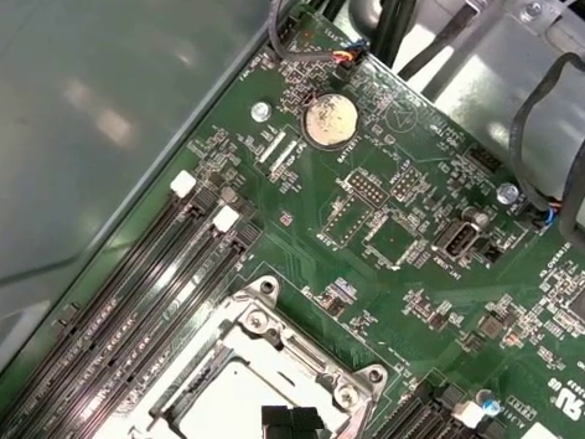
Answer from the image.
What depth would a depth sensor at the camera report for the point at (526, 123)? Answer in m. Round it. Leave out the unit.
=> 0.21
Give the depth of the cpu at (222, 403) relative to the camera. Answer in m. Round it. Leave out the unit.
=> 0.19
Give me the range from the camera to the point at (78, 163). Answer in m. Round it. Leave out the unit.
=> 0.13
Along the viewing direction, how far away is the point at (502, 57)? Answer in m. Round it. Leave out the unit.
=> 0.21
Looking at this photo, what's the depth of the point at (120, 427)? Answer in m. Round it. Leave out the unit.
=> 0.20
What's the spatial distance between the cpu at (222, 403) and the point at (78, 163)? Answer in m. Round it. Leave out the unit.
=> 0.11
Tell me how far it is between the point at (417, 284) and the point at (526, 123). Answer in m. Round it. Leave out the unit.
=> 0.08
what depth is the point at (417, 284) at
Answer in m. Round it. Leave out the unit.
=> 0.20
